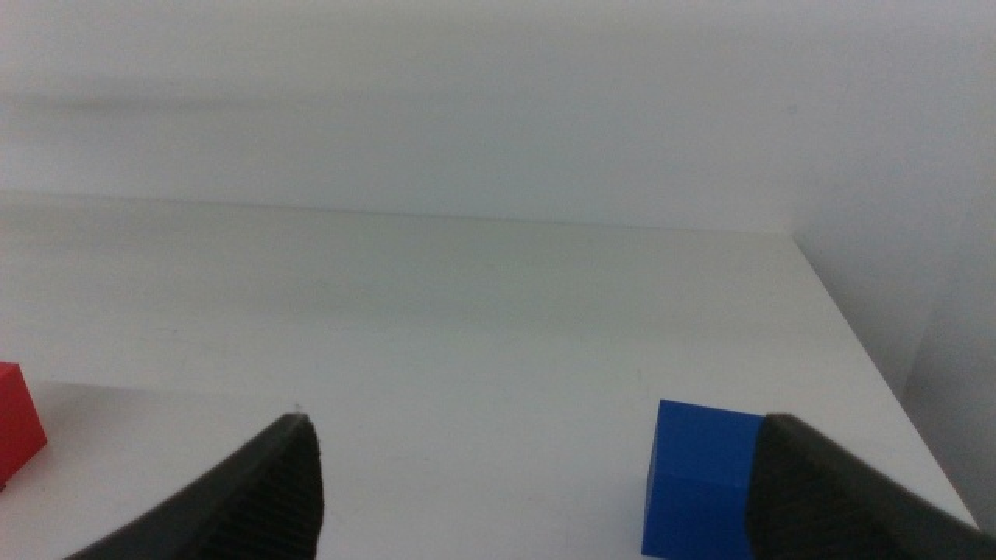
What's the spacing between the jaw tips and the red cube at 22,450? Answer: Around 0.334 m
How far to go forward till I'm level with the blue cube at 704,436? Answer: Around 0.159 m
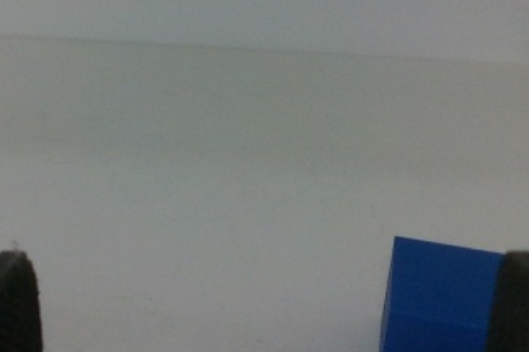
What's the spacing between the jaw tips and the blue cube at 441,274? Answer: Around 0.202 m
